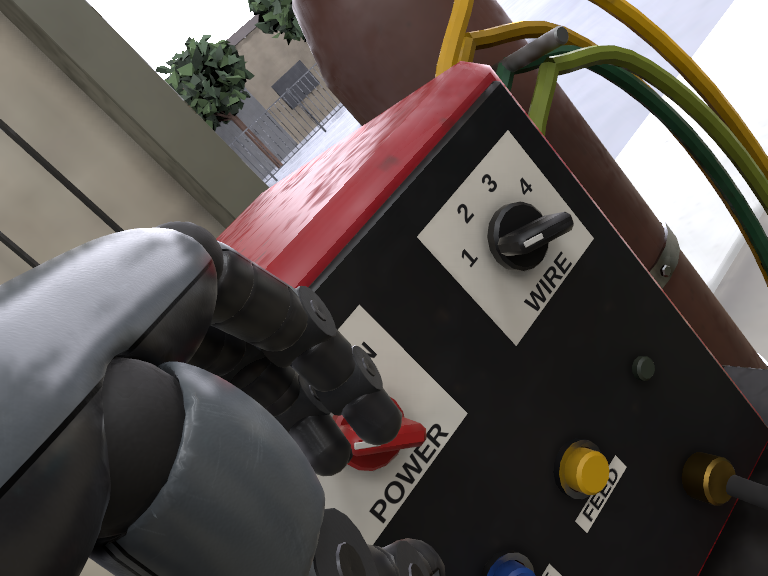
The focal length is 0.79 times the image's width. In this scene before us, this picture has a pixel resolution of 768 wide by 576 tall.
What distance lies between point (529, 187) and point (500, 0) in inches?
519.82

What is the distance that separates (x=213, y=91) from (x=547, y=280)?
23868 millimetres

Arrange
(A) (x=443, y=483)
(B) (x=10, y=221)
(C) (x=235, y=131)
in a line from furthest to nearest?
(C) (x=235, y=131) → (B) (x=10, y=221) → (A) (x=443, y=483)

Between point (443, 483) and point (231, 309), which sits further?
point (443, 483)

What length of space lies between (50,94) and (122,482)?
3.909 feet

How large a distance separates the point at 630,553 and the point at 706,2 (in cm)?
422.1

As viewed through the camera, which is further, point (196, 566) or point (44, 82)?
point (44, 82)

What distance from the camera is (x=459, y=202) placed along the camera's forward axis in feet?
1.130

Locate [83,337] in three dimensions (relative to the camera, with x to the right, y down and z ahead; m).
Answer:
(-0.039, 0.007, 0.080)

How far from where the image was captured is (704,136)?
2544 millimetres

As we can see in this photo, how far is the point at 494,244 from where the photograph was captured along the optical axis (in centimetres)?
34.3

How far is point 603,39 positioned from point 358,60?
4716mm

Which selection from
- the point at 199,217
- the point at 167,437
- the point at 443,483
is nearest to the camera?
the point at 167,437

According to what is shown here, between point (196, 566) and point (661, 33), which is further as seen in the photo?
point (661, 33)

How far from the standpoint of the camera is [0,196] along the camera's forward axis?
1.034 meters

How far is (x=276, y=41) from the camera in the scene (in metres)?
28.504

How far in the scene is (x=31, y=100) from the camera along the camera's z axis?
1057 millimetres

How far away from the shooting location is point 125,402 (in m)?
0.080

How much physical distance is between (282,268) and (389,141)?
0.320 feet

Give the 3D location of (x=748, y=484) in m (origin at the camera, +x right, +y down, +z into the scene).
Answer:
(0.229, 0.124, 0.385)

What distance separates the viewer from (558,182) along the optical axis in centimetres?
37.6

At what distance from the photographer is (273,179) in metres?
22.265

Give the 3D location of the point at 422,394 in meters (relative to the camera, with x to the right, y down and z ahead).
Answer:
(0.021, 0.058, 0.331)
